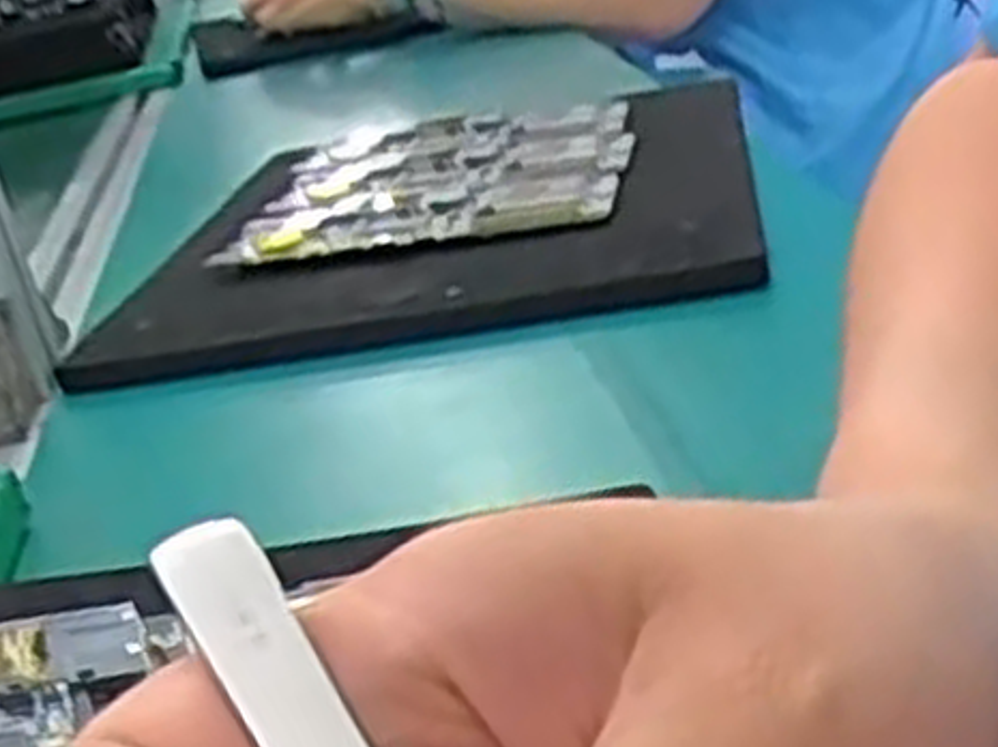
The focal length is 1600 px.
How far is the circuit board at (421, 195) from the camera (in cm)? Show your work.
Endpoints: (206, 257), (617, 203)
Physical span ≈ 18.2 cm
Span in pixels = sqrt((617 - 206)^2 + (257 - 203)^2) = 415 px
Depth = focal length * physical span / span in pixels = 1600 * 18.2 / 415 = 70.2 cm
